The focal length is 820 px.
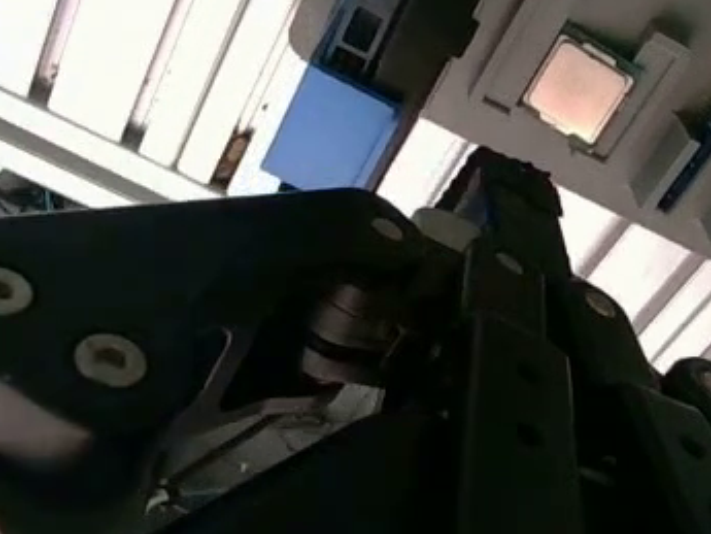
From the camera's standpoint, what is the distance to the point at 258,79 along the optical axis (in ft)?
1.106

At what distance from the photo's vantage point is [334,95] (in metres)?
0.164

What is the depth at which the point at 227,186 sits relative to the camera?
367 mm

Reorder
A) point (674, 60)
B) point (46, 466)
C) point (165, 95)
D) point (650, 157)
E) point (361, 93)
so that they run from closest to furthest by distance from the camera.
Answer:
point (46, 466) → point (361, 93) → point (674, 60) → point (650, 157) → point (165, 95)

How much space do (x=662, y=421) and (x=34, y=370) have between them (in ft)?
0.221

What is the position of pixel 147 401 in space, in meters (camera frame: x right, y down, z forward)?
(-0.018, 0.012, 0.073)

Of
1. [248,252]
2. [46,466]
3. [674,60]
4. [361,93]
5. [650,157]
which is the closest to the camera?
[46,466]

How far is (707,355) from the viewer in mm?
382

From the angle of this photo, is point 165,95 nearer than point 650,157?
No

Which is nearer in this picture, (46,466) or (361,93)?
(46,466)

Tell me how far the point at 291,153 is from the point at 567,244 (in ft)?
0.709

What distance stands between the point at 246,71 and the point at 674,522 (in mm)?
286

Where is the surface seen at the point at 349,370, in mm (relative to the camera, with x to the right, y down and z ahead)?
(-1, 14, 110)

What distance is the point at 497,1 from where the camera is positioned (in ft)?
0.964

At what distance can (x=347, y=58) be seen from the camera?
163 mm

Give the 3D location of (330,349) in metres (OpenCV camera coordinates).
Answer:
(-0.003, 0.011, 0.111)

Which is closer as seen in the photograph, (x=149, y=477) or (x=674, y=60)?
(x=149, y=477)

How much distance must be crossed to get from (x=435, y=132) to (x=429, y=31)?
18.0cm

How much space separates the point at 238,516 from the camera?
0.070 metres

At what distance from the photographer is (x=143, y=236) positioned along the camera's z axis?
92 mm

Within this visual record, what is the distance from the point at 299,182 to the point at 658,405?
0.322 ft

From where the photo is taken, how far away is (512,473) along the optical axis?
0.076 m
